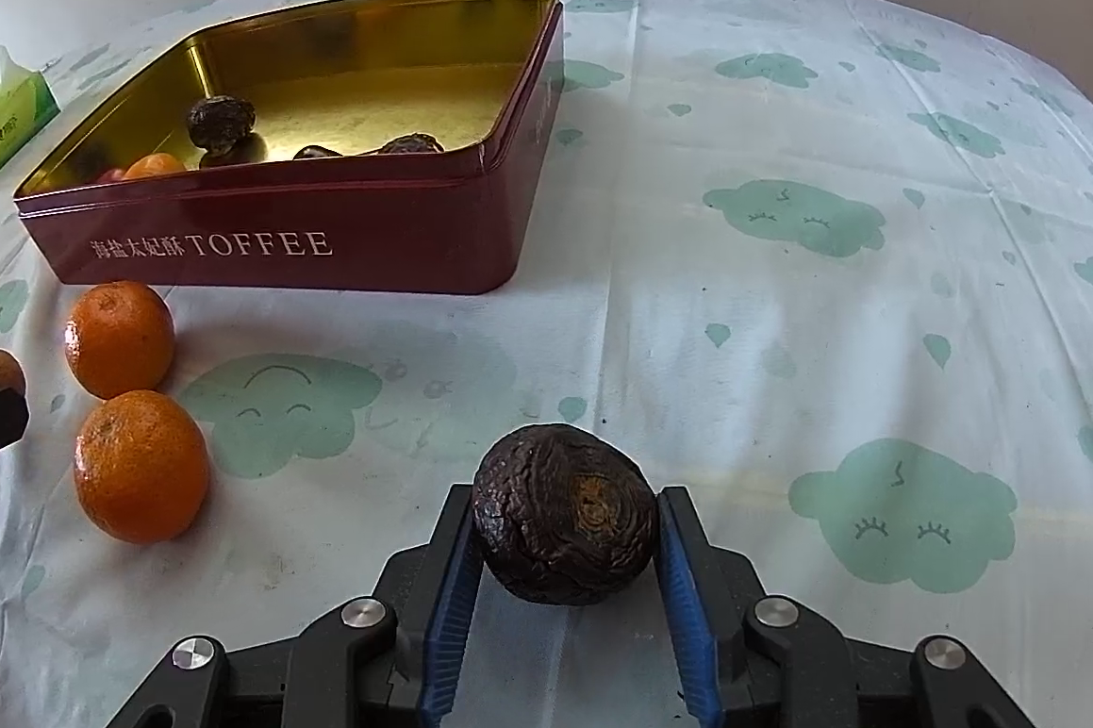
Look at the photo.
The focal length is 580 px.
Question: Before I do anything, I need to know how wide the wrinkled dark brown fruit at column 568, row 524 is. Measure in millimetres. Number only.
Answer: 35

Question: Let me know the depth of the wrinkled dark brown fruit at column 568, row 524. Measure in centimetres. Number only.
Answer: 10.2

